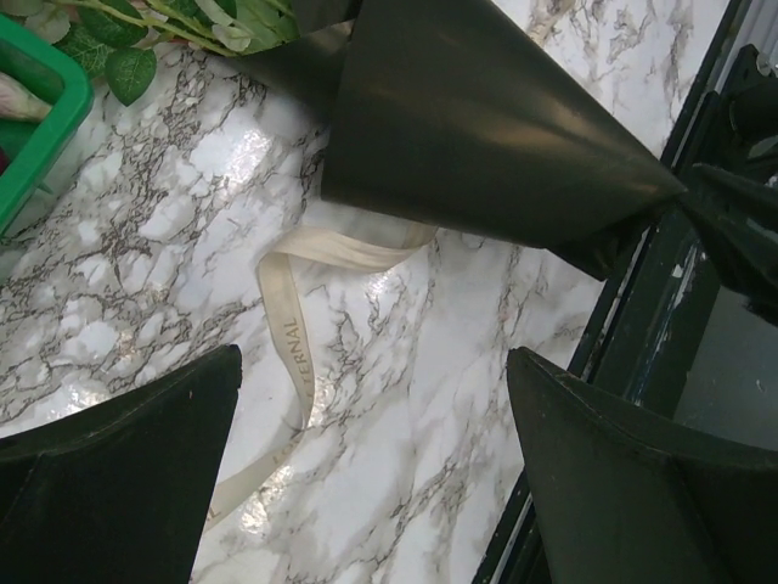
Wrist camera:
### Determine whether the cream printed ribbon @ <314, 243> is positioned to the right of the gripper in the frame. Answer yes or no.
No

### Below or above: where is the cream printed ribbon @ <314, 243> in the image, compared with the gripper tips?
The cream printed ribbon @ <314, 243> appears above the gripper tips in the image.

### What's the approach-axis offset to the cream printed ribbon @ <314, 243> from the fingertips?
Close to 0.169 metres.

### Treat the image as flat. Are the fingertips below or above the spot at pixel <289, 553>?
In the image, the fingertips are above the spot at pixel <289, 553>.

